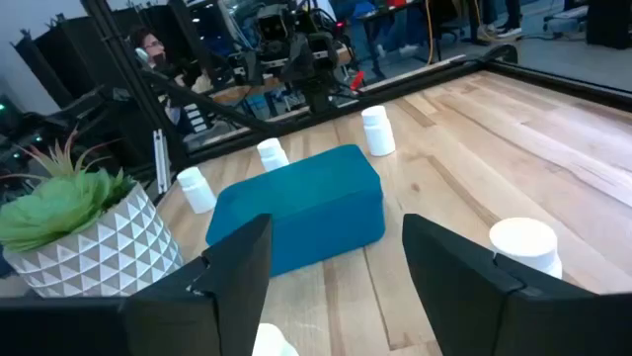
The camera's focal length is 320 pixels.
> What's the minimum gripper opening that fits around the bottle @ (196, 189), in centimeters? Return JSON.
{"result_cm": 3.8}
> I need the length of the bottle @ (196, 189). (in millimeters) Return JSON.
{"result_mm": 77}
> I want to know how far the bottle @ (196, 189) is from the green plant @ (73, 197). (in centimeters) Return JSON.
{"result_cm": 21.6}
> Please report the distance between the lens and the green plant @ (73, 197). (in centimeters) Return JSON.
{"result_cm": 29.7}
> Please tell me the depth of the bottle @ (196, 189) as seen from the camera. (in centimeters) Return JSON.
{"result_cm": 51.1}
